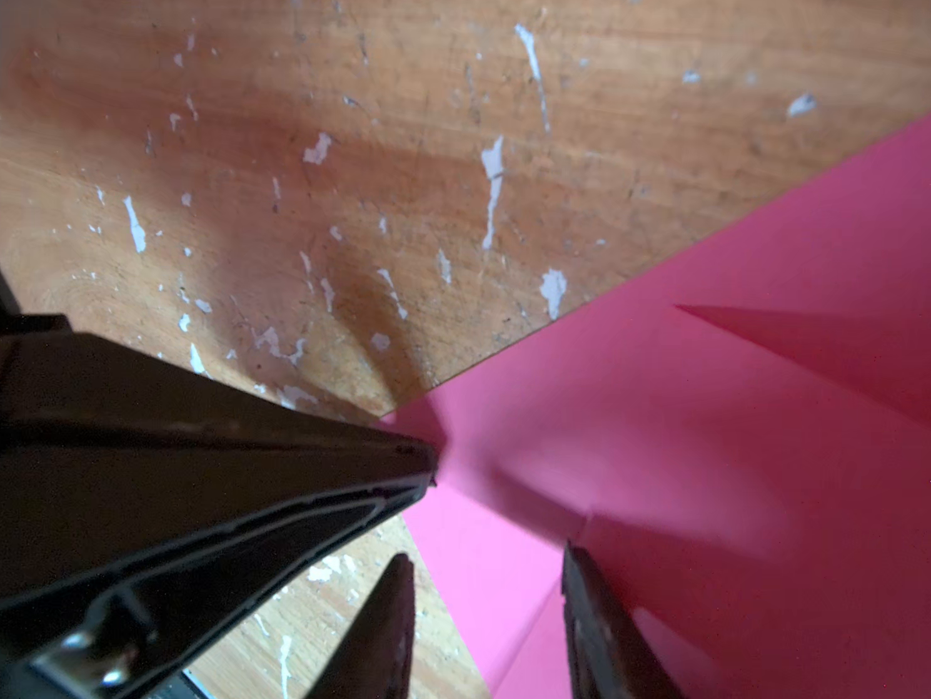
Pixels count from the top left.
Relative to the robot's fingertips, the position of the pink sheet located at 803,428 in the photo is higher.
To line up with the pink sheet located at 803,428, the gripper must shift right.
